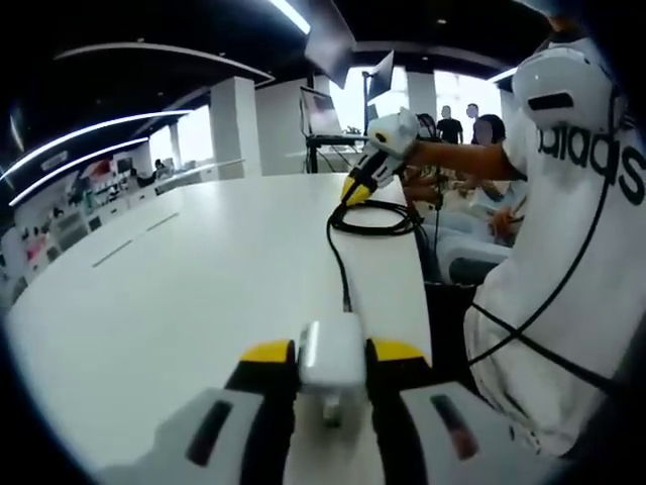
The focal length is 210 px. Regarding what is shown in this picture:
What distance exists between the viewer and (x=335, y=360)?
0.089 m

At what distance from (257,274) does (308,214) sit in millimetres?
185

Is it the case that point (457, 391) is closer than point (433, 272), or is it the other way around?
point (457, 391)

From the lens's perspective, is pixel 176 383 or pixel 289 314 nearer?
pixel 176 383

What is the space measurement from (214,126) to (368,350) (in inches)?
206.01

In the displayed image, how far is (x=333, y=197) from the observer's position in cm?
47.2

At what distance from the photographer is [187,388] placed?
95 millimetres

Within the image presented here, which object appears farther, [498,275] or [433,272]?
[433,272]

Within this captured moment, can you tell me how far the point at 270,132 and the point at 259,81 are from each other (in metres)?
1.453

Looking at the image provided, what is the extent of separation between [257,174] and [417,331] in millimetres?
5016

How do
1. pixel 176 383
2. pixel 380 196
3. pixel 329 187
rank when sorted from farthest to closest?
pixel 329 187 > pixel 380 196 > pixel 176 383

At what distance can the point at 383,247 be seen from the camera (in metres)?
0.258

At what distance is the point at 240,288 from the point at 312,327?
0.119m

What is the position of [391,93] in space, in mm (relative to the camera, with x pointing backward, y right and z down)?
(-3600, 1372, -3181)

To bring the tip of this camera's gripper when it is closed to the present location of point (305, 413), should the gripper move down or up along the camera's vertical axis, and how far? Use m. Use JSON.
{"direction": "down", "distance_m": 0.044}

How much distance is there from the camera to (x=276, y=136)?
4.664 metres

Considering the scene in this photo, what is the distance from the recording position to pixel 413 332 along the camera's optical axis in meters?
0.139

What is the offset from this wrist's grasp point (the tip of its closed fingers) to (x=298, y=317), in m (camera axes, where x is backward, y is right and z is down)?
(-0.038, -0.021, 0.011)

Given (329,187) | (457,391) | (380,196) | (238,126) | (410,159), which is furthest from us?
(238,126)

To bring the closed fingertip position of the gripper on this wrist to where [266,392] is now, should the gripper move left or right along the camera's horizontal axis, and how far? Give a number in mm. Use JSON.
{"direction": "left", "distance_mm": 19}

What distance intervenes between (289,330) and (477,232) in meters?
0.875

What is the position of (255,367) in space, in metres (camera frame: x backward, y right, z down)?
(-0.078, -0.031, 0.055)

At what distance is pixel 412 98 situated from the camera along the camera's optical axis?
11.549 feet

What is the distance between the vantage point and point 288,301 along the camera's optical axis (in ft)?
0.594

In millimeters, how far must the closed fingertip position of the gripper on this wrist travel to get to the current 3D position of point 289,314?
52

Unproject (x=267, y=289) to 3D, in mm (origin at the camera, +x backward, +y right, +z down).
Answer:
(-198, -58, 46)

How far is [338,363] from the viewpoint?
0.088 m
